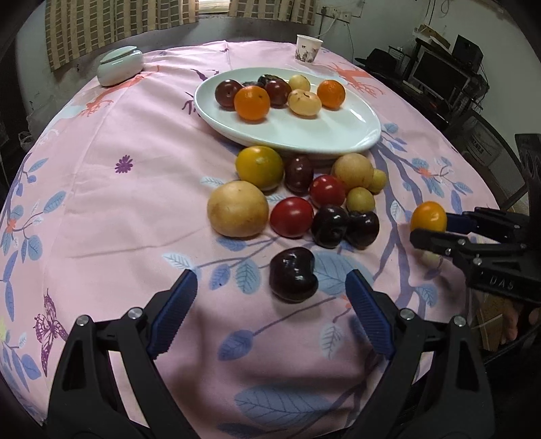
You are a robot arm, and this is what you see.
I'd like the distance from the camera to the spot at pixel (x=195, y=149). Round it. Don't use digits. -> twenty-one centimetres
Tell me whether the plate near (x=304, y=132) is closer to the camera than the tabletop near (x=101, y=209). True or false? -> false
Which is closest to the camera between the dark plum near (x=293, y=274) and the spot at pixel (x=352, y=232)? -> the dark plum near (x=293, y=274)
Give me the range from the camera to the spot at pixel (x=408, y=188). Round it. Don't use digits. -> twenty-two centimetres
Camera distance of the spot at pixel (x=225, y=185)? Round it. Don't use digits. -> fifteen centimetres
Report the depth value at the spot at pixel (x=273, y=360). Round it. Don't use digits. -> ten centimetres
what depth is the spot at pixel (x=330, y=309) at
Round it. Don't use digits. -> thirteen centimetres
